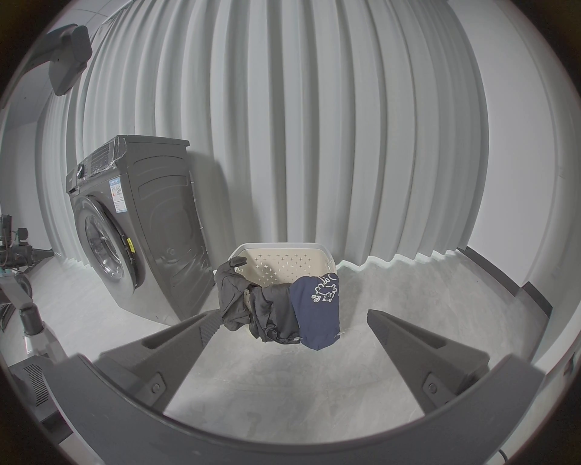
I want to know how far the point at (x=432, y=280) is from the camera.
83.5 cm
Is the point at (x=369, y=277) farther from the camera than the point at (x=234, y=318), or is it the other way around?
the point at (x=369, y=277)
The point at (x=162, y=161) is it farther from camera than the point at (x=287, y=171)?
no
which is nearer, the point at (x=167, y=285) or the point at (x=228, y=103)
the point at (x=167, y=285)
